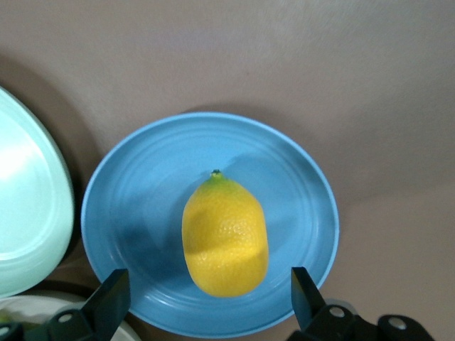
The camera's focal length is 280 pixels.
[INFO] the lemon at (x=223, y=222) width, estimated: 5.6cm
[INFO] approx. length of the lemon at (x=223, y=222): 8.7cm
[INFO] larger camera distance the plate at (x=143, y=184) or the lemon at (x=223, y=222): the plate
